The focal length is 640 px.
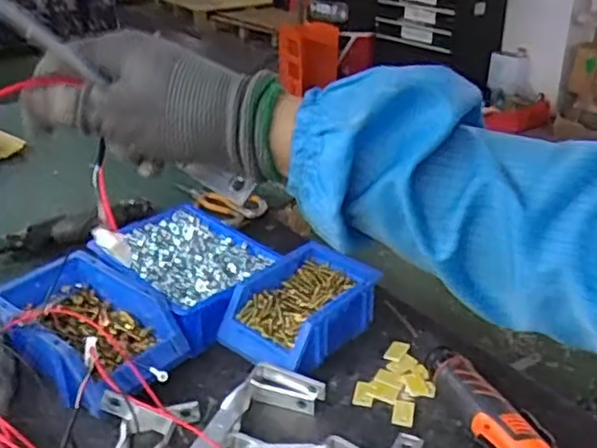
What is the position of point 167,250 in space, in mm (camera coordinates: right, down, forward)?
(-156, 31, 767)

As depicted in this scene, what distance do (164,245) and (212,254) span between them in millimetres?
63

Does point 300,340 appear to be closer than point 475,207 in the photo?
No

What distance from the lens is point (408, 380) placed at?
25.29 inches

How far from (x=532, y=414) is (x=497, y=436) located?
8.0 centimetres

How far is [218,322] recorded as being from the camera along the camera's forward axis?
2.234 feet

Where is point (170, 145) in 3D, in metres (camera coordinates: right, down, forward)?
(-0.067, -0.041, 0.337)

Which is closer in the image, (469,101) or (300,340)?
(469,101)

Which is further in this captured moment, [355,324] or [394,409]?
[355,324]

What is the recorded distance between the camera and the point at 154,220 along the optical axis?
2.687ft

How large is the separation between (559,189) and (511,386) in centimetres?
36.7

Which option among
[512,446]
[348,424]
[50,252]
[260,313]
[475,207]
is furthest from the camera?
[50,252]

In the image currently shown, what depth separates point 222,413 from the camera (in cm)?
56.9

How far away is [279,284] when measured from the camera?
0.71m

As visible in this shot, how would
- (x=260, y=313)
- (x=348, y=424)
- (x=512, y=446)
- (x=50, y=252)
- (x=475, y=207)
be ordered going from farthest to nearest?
(x=50, y=252)
(x=260, y=313)
(x=348, y=424)
(x=512, y=446)
(x=475, y=207)

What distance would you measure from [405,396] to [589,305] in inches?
13.83

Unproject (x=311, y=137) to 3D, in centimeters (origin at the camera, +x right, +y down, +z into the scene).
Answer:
(0.6, -4.4, 32.2)

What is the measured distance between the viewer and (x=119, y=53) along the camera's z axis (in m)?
0.34

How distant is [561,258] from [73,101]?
25.9 centimetres

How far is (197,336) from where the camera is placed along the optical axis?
667mm

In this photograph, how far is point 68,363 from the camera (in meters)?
0.57

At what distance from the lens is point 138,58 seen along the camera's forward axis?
342 mm

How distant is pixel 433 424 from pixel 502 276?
0.32 m
